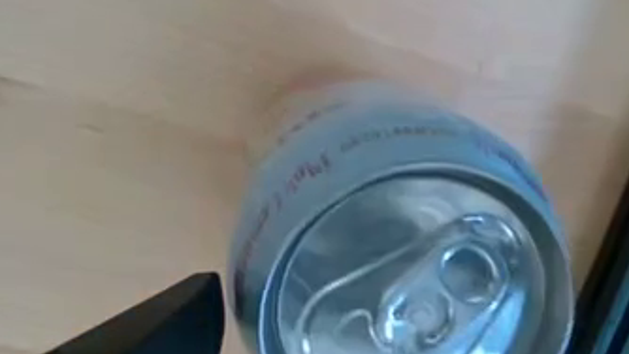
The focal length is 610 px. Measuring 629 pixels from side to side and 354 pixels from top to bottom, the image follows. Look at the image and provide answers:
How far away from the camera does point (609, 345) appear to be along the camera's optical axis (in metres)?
0.226

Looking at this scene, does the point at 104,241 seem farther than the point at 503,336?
Yes

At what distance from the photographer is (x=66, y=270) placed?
22.0cm

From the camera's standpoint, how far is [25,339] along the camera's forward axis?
22.4cm

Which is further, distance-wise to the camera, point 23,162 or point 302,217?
point 23,162

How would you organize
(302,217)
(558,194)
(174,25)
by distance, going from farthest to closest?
1. (558,194)
2. (174,25)
3. (302,217)

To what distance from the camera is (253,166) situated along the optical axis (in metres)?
0.199

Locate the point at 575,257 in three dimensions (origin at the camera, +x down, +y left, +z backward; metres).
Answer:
(0.032, -0.103, -0.232)

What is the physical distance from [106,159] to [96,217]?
21 mm

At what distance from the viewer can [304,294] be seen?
0.362 ft

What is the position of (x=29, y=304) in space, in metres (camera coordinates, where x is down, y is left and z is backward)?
(0.044, 0.098, -0.221)

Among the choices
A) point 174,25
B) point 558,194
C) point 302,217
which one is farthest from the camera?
point 558,194

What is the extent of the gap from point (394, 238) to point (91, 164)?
0.135 meters

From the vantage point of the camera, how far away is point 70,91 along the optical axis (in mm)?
207

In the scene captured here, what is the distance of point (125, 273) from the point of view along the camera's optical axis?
0.726 ft

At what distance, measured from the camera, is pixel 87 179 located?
0.700ft

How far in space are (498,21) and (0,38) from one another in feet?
0.528

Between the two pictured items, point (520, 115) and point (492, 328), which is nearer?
point (492, 328)

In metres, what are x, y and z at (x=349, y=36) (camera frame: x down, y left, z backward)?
(-0.047, -0.012, -0.209)

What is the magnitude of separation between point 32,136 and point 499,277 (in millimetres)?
161

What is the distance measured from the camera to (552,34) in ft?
0.699

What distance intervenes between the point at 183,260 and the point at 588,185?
0.503 feet
